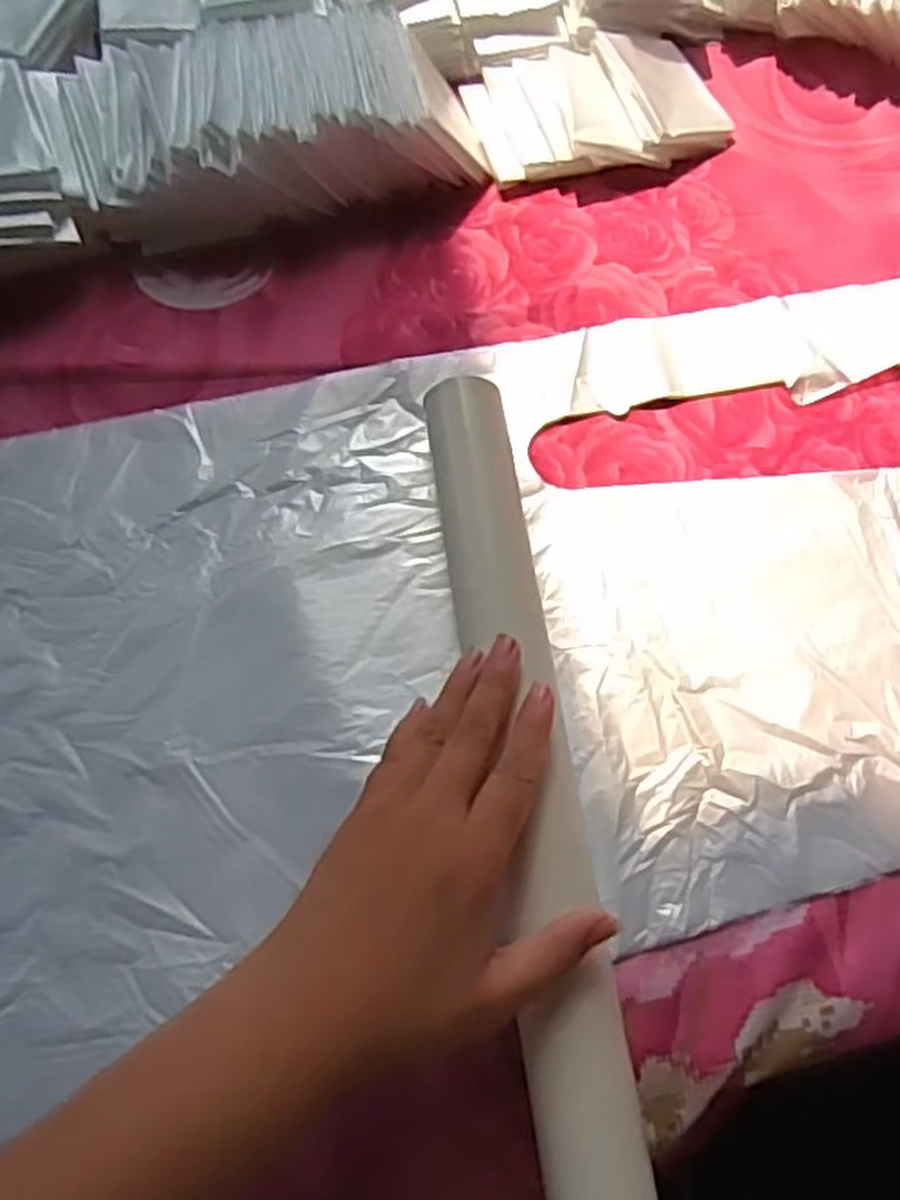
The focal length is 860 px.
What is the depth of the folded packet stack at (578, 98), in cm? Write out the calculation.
Opposite edges: (483, 152), (706, 84)
Real size ≈ 14.3 cm
Apparent size = √((706 − 483)² + (152 − 84)²) = 233 px
Depth = focal length × real size / apparent size = 860 × 14.3 / 233 = 52.8 cm
